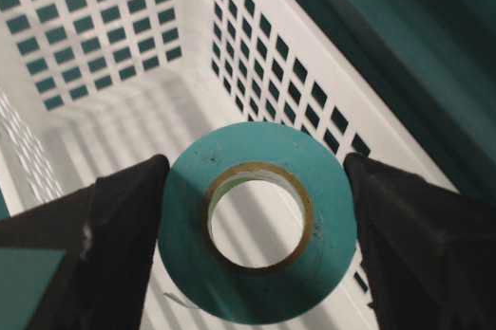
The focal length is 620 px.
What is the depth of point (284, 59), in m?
0.306
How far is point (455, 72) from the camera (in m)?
0.355
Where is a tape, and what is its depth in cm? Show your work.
Position in the image: (257, 298)
Opposite edges: (257, 121), (257, 324)
Apparent size = 324 - 121 = 203 px
Physical size ~ 4.9 cm
Distance = focal length * physical size / apparent size = 620 * 4.9 / 203 = 15.0 cm
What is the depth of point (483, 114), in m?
0.344
